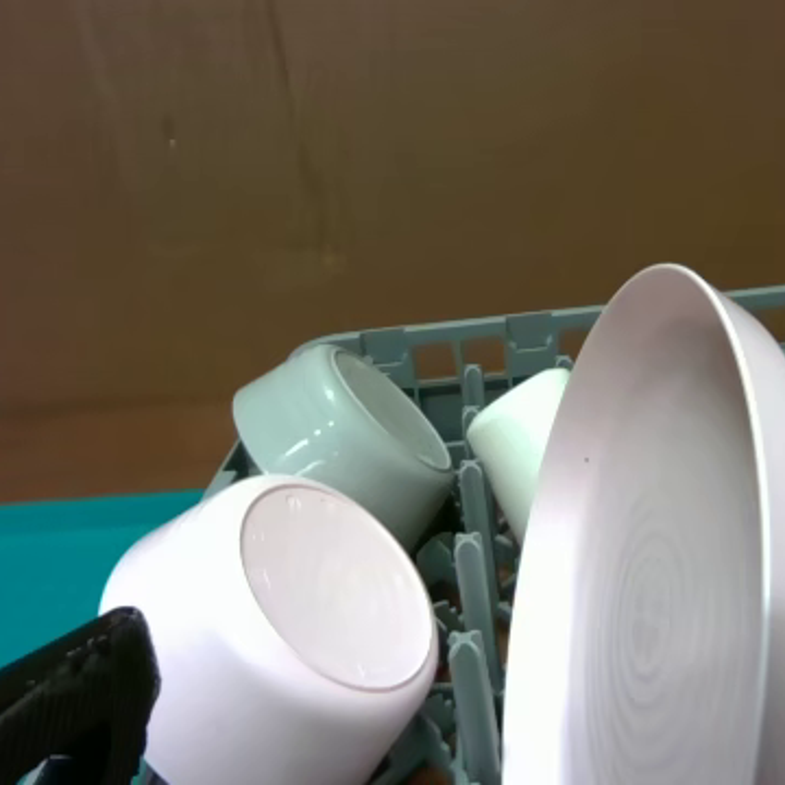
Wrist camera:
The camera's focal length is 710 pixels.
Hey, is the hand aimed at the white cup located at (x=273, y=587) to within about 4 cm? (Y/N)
N
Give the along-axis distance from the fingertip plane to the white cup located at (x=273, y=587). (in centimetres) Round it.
about 10 cm
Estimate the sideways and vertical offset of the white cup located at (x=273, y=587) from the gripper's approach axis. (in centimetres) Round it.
left 7 cm; down 7 cm
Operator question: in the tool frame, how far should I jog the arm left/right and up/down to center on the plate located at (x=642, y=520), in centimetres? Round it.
right 5 cm; down 6 cm
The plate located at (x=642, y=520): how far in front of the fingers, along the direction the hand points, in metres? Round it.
about 0.12 m
